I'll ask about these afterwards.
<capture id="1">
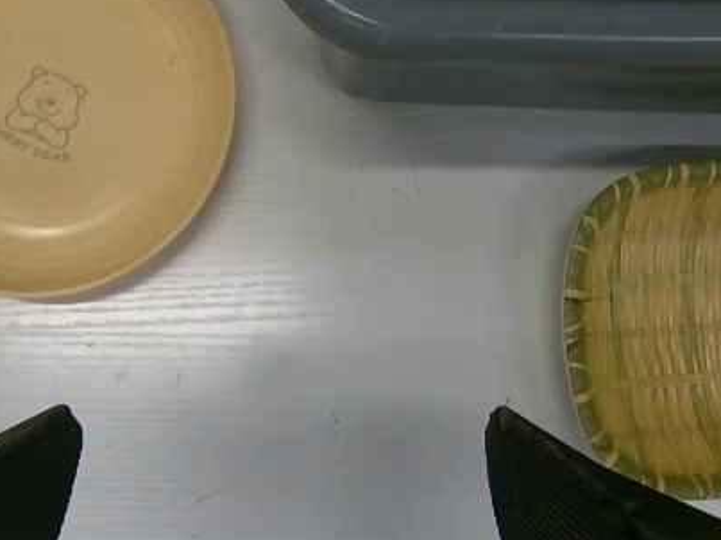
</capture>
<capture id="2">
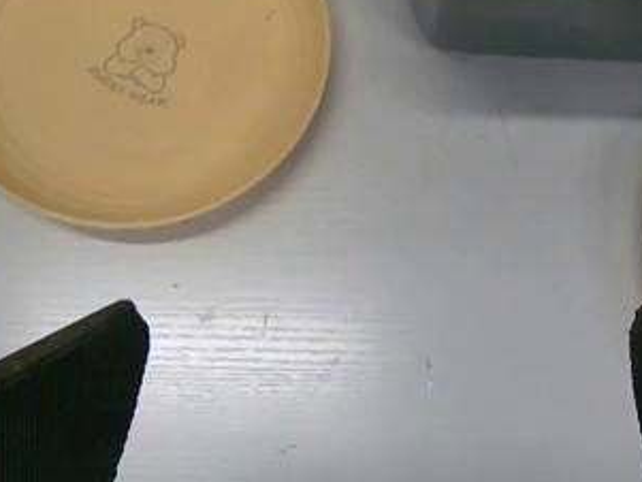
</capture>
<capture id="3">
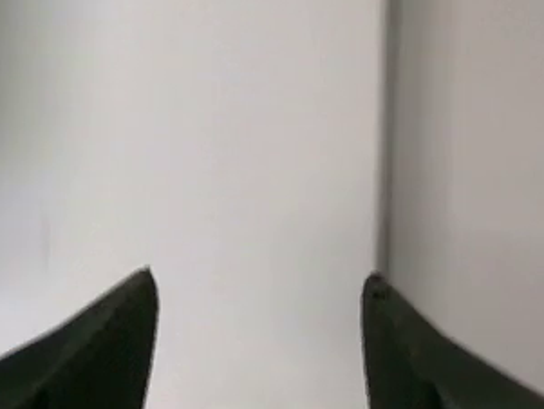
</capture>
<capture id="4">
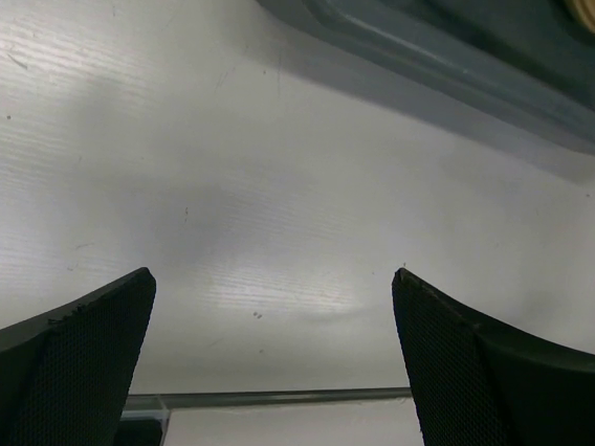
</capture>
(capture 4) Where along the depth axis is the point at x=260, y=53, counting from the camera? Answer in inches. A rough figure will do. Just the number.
12
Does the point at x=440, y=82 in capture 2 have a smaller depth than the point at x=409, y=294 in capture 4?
Nope.
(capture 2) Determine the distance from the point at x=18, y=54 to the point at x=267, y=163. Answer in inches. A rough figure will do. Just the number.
6
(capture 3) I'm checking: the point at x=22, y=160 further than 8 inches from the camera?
Yep.
